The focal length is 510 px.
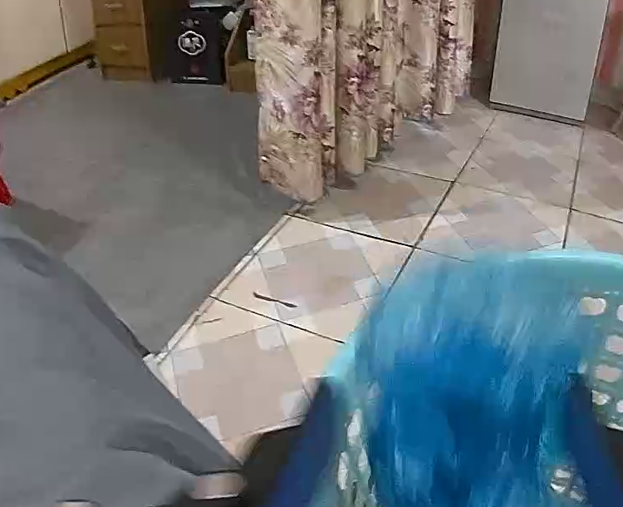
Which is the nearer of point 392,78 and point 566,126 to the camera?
point 392,78

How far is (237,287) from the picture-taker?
1018mm

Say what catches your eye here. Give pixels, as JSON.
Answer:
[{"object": "blue crinkled plastic bag", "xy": [465, 447]}]

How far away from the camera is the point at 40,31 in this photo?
231.1 centimetres

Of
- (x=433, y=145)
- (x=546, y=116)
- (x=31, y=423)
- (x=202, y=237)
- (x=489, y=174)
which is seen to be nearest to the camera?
(x=31, y=423)

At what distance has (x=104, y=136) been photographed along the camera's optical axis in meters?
1.71

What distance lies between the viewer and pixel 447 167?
133.8 centimetres

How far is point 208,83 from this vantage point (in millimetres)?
2018

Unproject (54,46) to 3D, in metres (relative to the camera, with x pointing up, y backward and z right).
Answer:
(1.097, -2.427, -1.492)

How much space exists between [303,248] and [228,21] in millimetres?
1210

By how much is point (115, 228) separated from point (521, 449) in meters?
1.24

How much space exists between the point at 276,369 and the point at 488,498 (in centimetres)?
74.4

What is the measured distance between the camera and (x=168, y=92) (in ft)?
6.50

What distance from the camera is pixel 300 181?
3.689 feet

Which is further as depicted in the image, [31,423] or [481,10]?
[481,10]

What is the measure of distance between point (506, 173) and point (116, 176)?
112.1 centimetres

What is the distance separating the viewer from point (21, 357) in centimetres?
23.2

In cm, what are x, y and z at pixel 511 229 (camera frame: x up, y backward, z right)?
(5.6, -110.6, 45.1)
